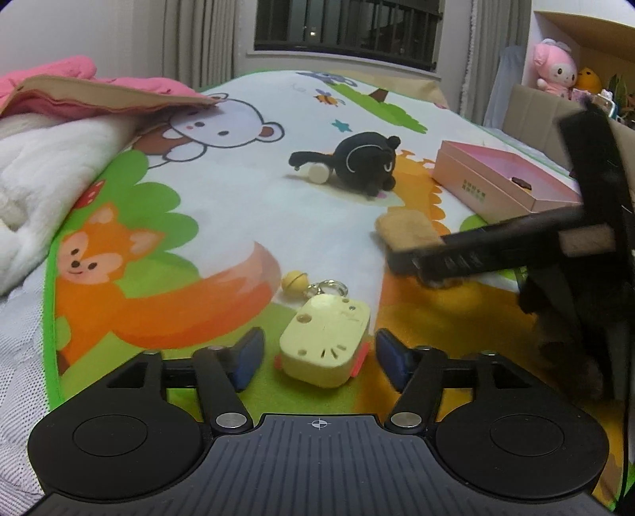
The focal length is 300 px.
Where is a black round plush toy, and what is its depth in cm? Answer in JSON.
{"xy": [362, 160], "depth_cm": 32.6}
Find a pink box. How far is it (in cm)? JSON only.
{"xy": [477, 174], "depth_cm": 34.1}
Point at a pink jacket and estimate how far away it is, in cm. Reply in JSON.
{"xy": [162, 86], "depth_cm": 40.3}
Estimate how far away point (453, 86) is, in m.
1.93
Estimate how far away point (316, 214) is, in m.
0.31
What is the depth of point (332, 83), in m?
0.67
